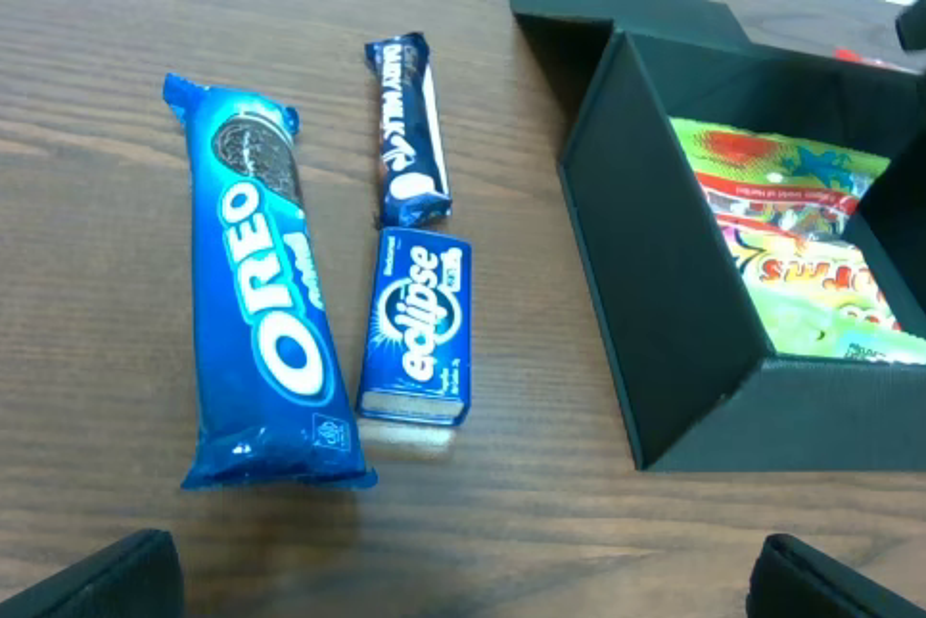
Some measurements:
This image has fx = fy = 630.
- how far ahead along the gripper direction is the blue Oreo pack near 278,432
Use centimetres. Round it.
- Approx. 8 centimetres.
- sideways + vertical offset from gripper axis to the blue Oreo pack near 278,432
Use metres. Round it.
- The gripper should go 0.05 metres left and 0.03 metres down.
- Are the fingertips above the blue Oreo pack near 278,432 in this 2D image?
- No.
